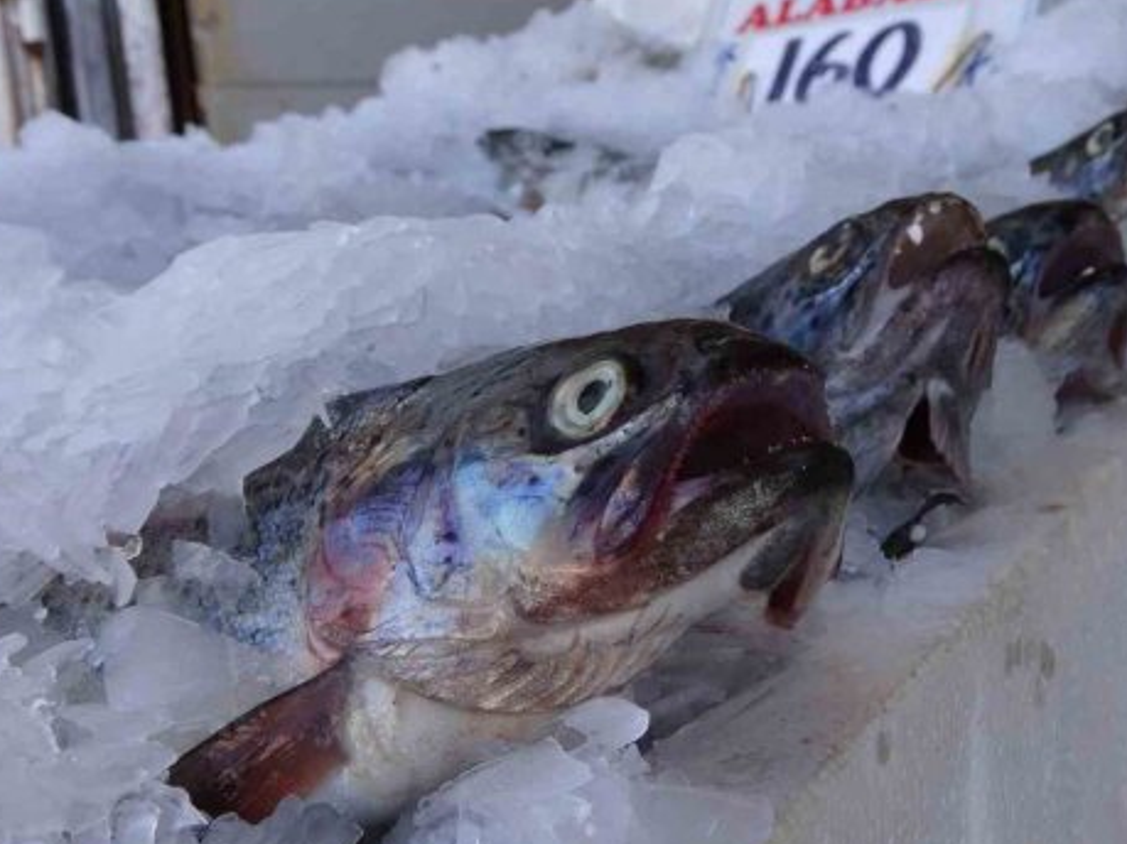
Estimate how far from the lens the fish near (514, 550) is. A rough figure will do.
17 in

